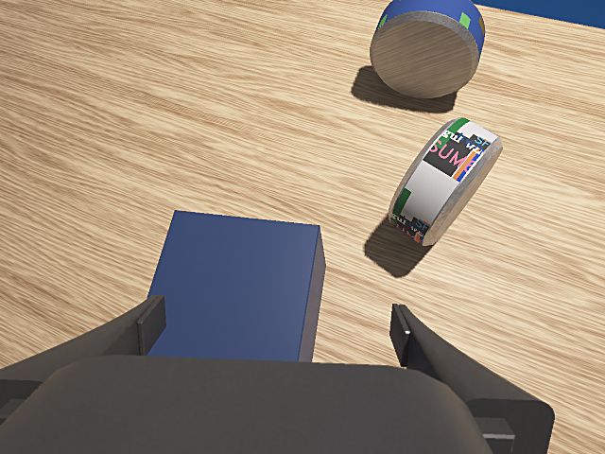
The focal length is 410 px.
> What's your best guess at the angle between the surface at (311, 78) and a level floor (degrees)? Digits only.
0
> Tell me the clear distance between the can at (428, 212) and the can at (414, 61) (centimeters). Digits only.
5.8
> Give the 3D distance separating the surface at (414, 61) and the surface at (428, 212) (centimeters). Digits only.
14.5
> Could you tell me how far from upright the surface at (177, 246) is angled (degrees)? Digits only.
90
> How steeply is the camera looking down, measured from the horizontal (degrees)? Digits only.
65
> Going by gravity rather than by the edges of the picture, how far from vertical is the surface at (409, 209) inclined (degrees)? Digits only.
24
